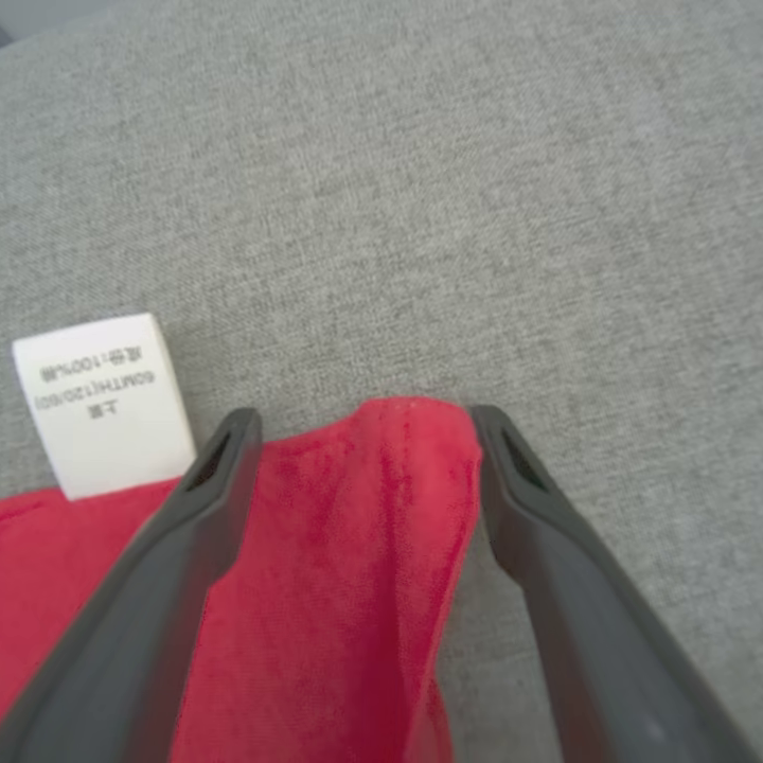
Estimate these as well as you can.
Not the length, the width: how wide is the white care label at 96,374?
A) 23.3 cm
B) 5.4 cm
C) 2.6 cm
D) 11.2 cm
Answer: C) 2.6 cm
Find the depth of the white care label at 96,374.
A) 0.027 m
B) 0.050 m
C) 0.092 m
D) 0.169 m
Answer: C) 0.092 m
